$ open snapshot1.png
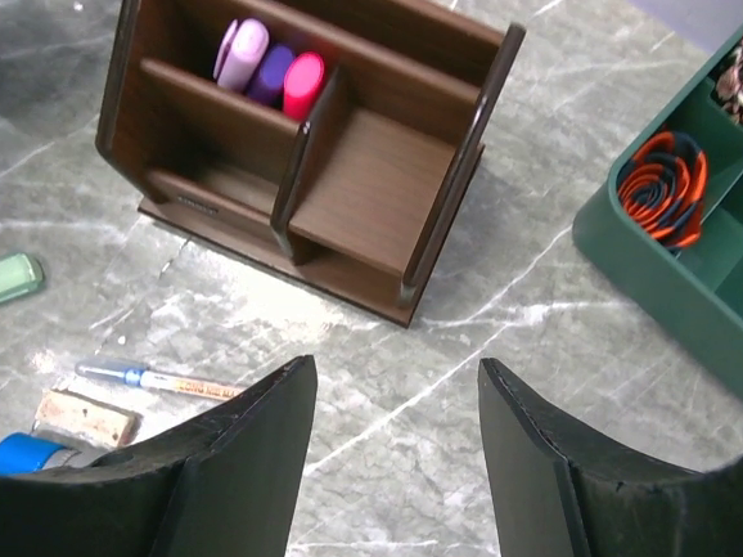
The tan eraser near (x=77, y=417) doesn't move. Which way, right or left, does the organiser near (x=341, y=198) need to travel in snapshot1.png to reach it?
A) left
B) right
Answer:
A
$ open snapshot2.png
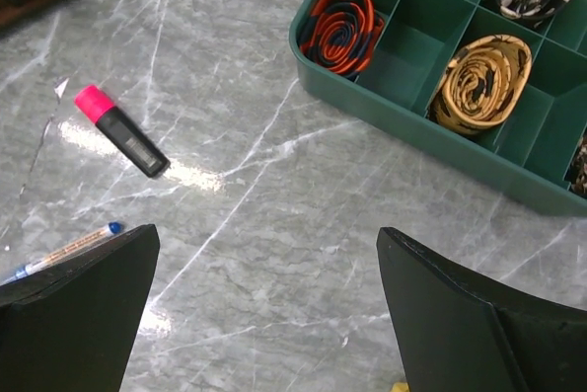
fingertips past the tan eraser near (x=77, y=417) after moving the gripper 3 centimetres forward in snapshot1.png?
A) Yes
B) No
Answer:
B
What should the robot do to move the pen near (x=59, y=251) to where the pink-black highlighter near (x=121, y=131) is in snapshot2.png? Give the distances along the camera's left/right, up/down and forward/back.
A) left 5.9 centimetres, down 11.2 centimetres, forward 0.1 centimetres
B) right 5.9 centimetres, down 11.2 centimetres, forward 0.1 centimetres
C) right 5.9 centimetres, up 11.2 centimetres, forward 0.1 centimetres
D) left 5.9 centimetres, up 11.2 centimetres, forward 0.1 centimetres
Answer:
C
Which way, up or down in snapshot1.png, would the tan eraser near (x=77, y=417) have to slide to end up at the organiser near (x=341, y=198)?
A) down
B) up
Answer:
B
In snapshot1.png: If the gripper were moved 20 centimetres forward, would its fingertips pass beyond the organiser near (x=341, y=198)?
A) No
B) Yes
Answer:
B
